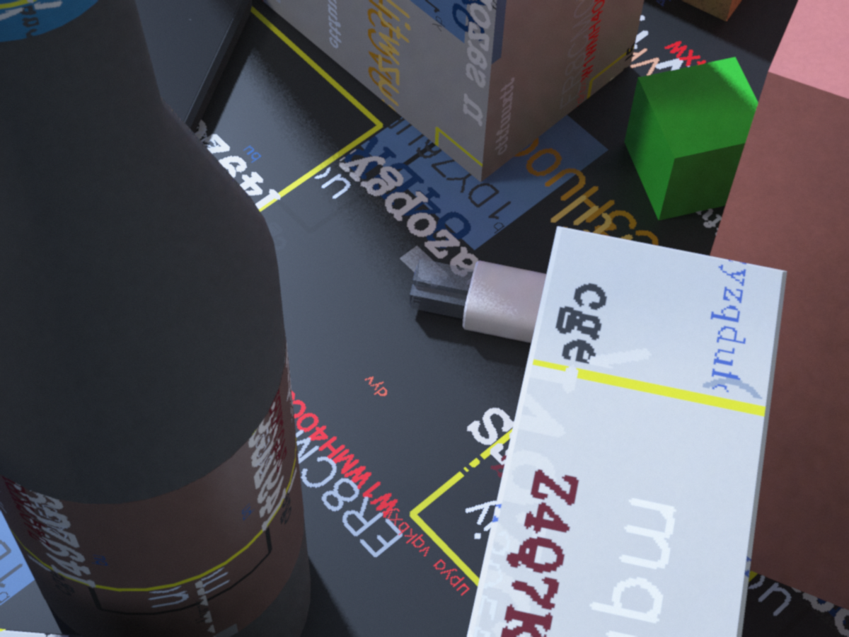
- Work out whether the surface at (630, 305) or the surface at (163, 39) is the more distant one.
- The surface at (163, 39).
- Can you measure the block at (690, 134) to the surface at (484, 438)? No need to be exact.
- 10 cm.
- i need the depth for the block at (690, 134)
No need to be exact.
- 42 cm.
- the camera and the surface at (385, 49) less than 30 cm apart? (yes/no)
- No.
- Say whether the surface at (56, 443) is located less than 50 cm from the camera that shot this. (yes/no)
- Yes.
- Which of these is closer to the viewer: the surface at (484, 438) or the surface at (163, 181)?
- The surface at (163, 181).
